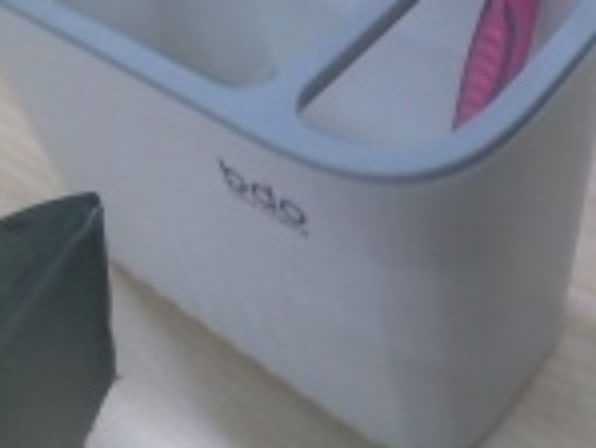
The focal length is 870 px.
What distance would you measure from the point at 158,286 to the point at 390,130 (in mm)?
82

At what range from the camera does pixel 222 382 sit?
9.66 inches

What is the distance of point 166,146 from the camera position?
171 mm

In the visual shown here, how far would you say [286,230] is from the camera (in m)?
0.160

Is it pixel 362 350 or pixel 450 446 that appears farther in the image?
pixel 450 446

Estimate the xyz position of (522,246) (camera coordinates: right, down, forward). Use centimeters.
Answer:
(4.3, 0.4, 16.6)

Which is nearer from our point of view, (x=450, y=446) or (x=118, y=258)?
(x=450, y=446)

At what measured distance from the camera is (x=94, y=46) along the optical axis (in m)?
0.163

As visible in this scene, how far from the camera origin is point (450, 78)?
20.6 centimetres

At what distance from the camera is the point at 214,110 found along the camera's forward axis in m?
0.147

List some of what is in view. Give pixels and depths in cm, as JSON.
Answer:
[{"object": "holder", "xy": [310, 206], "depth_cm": 14.7}]

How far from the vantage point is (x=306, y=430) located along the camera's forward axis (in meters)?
0.232

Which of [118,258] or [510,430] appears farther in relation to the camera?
[118,258]

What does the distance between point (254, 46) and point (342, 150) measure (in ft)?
0.443

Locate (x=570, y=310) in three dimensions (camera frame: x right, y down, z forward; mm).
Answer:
(77, 24, 242)

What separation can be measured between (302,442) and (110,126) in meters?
0.098

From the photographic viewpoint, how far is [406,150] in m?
0.132
